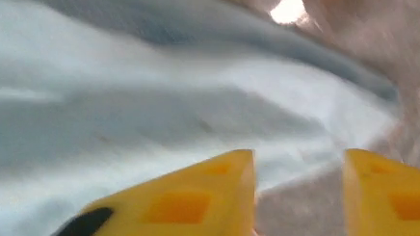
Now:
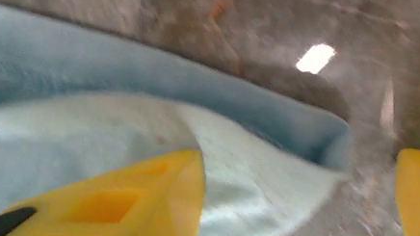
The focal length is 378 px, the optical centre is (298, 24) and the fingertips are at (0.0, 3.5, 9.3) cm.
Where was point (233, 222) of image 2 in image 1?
[294, 159]
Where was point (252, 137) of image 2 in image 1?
[341, 85]
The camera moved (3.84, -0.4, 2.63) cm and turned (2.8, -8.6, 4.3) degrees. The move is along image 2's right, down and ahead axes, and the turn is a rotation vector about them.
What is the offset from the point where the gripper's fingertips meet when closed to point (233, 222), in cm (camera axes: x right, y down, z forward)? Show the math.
In image 1: (294, 159)
Lens distortion: small
Without the rotation = (294, 159) rotated by (-2.8, 8.6, -4.3) degrees = (363, 180)
Disparity in x = 363 − 233 = 130 px
Pixels from centre = 363 − 298 = 65 px
Depth = (focal length × move right − pixels from centre × move ahead) ÷ disparity = (378 × 3.84 − 65 × 2.63) ÷ 130 = (1451.52 − 170.95) ÷ 130 = 1280.57 ÷ 130 = 9.9 cm
Right of the camera = (x − centre x) × depth ÷ focal length = (233 − 298) × 9.9 ÷ 378 = -1.7 cm
Down from the camera = (y − centre y) × depth ÷ focal length = (222 − 24) × 9.9 ÷ 378 = 5.2 cm
From the fingertips = (right, down, depth) − fingertips = (-1.7, 5.2, 9.9) − (0.0, 3.5, 9.3) = (-1.7, 1.7, 0.6) cm
Between the fingers? maybe
